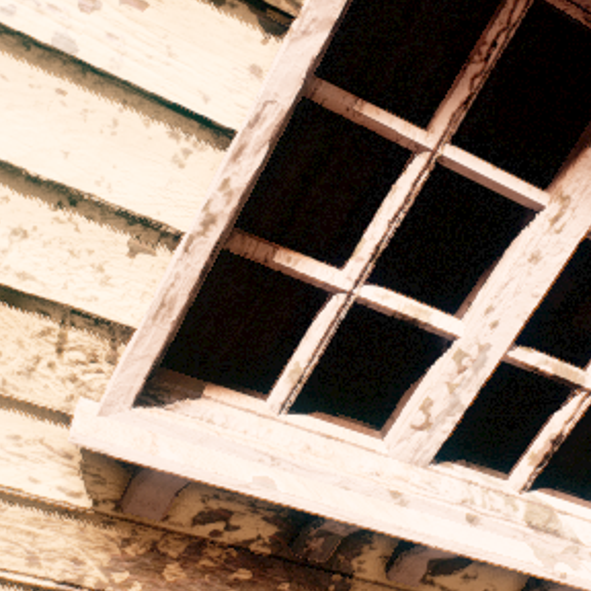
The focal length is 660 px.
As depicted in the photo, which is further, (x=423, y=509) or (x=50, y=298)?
(x=423, y=509)

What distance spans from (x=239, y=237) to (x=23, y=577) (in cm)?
87

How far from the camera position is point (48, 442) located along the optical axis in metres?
1.37

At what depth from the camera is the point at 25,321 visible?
4.04 ft

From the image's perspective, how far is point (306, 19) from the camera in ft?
3.22

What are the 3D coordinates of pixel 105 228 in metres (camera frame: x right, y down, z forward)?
(-0.34, -0.13, 1.16)

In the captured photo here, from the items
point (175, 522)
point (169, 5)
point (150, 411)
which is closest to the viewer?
point (169, 5)

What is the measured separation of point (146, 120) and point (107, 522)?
2.90 ft

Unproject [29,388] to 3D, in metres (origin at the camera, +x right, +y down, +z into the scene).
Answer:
(-0.50, 0.16, 1.29)

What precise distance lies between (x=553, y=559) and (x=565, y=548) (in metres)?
0.05

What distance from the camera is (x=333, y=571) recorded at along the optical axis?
65.6 inches

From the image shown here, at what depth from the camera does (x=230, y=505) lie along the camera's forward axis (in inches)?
60.2

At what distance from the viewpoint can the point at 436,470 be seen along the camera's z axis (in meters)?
1.63

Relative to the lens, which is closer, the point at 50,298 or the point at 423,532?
the point at 50,298

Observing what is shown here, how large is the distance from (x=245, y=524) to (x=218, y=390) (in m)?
0.31

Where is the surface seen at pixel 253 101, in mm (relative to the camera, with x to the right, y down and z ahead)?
(-72, -332, 1071)

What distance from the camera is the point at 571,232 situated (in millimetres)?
1360

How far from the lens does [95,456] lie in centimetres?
141

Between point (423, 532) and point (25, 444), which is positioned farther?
point (423, 532)

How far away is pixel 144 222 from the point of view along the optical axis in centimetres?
116

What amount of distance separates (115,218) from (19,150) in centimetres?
20

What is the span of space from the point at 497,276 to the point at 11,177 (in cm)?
98

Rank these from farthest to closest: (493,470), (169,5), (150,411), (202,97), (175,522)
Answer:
(493,470) → (175,522) → (150,411) → (202,97) → (169,5)
